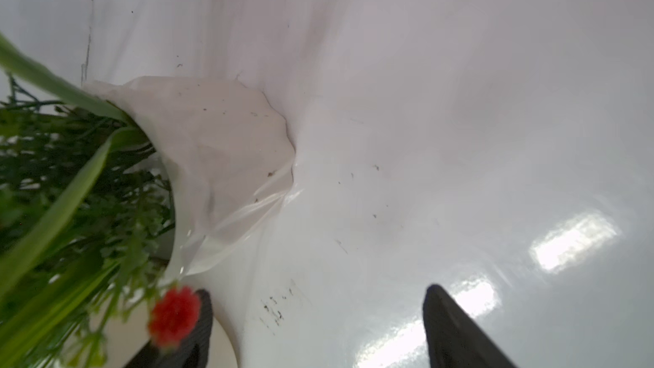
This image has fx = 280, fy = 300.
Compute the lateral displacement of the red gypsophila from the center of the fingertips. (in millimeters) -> Left 40 mm
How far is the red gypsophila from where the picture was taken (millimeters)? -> Around 80 mm
